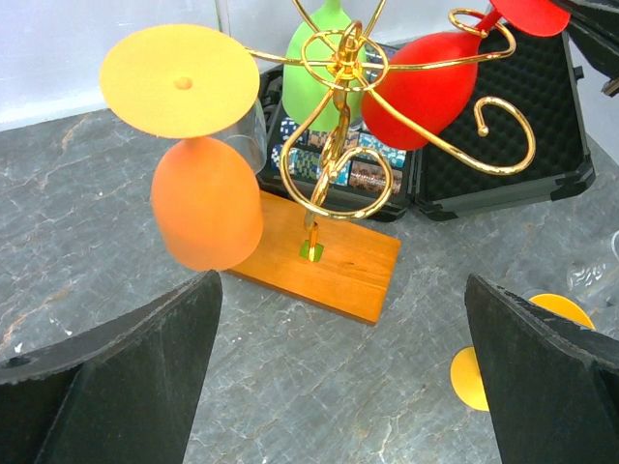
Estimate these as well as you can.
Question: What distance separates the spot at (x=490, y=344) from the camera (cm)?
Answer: 11.8 cm

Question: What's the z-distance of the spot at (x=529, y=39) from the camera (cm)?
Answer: 59.7 cm

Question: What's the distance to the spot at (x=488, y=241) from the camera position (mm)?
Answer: 585 mm

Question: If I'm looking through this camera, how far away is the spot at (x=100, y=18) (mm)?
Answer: 580 mm

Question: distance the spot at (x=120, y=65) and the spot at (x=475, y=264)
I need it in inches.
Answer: 19.5 in

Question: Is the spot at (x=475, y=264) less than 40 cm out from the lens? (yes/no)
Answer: no

